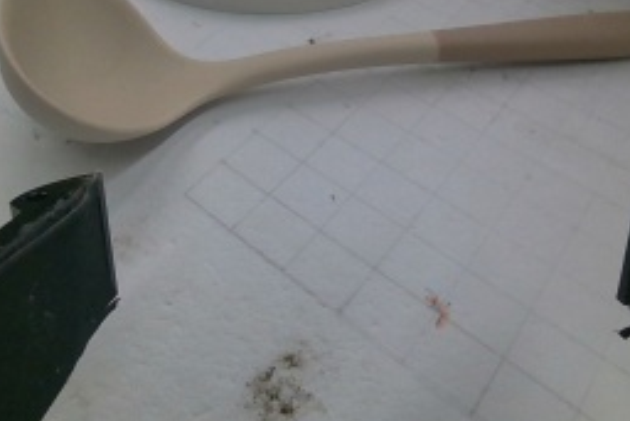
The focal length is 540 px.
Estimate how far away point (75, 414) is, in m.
0.15
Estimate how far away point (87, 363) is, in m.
0.16
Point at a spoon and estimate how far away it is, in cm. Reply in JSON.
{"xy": [99, 80], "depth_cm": 20.6}
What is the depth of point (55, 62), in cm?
18.9
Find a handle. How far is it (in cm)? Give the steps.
Pixel: (614, 35)
Opposite edges: (562, 18), (565, 60)
Size in pixels = sqrt((565 - 562)^2 + (60 - 18)^2) = 42 px
Physical size ≈ 1.9 cm
Depth = focal length * physical size / size in pixels = 540 * 1.9 / 42 = 24.4 cm
